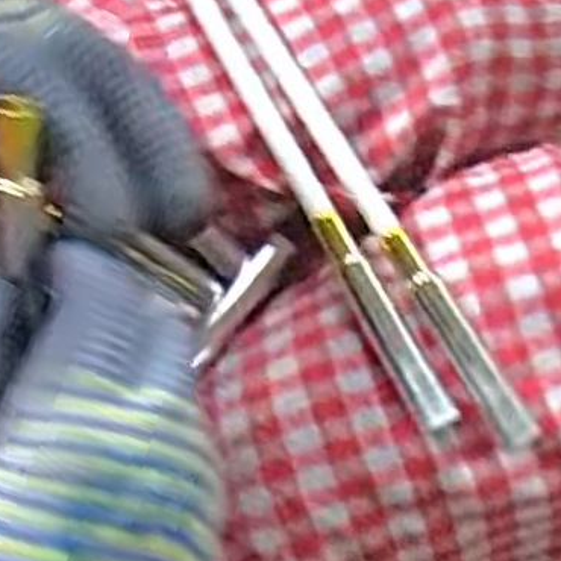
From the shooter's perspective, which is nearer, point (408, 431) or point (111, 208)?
point (111, 208)

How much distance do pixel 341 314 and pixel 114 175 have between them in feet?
0.42

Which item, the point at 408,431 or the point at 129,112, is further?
the point at 408,431

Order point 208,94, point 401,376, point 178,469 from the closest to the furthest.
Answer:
point 178,469
point 401,376
point 208,94

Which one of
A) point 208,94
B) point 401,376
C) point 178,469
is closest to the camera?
point 178,469

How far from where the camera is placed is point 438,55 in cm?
37.9

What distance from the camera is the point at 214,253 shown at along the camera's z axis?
0.39 metres

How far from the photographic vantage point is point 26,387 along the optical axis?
23.4 centimetres

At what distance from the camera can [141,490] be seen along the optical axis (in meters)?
0.24

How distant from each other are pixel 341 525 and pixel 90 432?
0.481ft

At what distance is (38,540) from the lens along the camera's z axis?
22.5 cm

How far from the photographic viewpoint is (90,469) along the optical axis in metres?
0.23

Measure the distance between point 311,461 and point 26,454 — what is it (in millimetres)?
142

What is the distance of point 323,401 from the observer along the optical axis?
0.35 m

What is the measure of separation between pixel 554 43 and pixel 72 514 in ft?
0.94

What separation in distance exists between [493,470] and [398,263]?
0.269 ft

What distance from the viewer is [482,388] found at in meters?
0.34

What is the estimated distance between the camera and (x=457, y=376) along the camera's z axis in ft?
1.13

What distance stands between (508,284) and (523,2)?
0.438ft

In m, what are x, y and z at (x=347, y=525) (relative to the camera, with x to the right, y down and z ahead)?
(0.024, 0.087, 0.352)

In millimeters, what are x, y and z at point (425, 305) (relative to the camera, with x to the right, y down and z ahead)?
(52, 9, 348)

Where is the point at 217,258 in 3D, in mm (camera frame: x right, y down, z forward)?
(-26, -9, 395)

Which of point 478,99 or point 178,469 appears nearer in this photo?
point 178,469
